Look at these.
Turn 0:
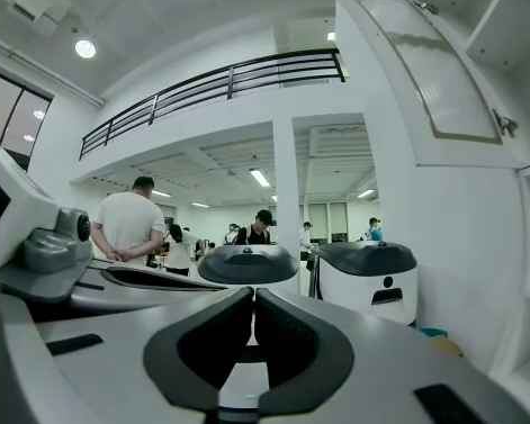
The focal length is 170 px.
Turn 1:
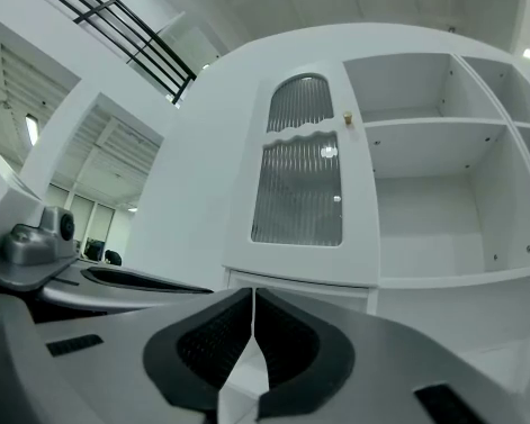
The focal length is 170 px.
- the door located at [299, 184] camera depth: 1.1 ft
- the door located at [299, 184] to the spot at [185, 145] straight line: 3.9 ft
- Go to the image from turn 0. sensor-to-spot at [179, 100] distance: 7.6 ft
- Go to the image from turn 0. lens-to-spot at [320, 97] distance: 5.2 ft
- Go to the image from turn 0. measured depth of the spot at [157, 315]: 0.2 ft
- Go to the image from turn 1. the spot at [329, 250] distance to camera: 0.9 ft
